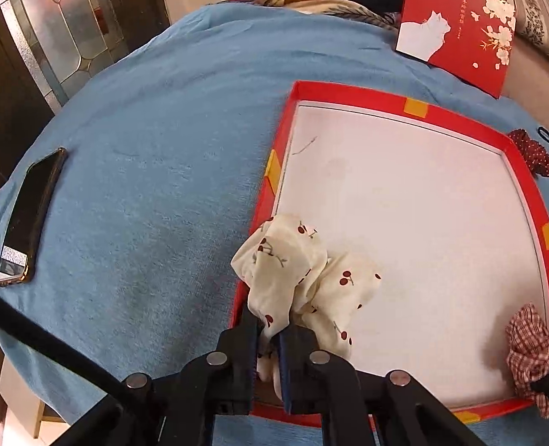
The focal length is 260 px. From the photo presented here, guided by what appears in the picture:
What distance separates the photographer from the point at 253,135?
0.218 m

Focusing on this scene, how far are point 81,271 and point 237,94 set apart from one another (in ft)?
0.758

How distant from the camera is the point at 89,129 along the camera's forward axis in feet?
0.809

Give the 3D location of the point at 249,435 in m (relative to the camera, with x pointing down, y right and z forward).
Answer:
(0.112, -0.012, 0.102)

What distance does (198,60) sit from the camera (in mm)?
324

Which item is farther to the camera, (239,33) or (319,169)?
(239,33)

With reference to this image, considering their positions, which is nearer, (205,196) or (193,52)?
(205,196)

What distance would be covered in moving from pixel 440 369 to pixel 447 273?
0.209ft

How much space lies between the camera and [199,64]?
31.3 centimetres

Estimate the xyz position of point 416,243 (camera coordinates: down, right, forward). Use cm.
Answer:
(1.2, 9.6, 15.6)

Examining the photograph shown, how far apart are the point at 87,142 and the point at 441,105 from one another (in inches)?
17.16

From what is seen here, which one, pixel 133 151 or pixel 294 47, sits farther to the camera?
pixel 294 47

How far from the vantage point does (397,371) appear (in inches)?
2.49

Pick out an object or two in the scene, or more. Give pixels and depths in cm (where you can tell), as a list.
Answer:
- red-rimmed white tray (537, 194)
- phone (32, 220)
- cream cherry-print scrunchie (301, 274): 10.2 cm
- red card box lid (461, 26)

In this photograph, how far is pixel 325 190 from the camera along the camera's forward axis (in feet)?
0.585

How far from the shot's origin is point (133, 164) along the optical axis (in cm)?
20.5

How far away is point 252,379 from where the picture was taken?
0.212 ft

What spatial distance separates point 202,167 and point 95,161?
5.00 inches
